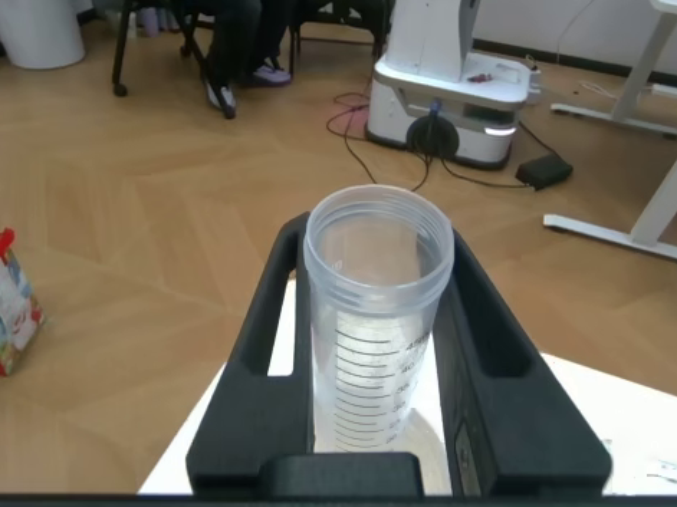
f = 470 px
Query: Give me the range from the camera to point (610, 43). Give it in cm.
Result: It's roughly 268.4 centimetres from the lens.
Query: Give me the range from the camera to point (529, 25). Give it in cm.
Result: It's roughly 276.0 centimetres from the lens.
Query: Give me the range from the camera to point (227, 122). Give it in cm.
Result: It's roughly 194.4 centimetres from the lens.
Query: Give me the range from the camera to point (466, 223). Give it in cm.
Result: It's roughly 155.3 centimetres from the lens.
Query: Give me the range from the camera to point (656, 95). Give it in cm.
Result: It's roughly 249.5 centimetres from the lens.
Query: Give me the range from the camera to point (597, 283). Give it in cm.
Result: It's roughly 138.7 centimetres from the lens.
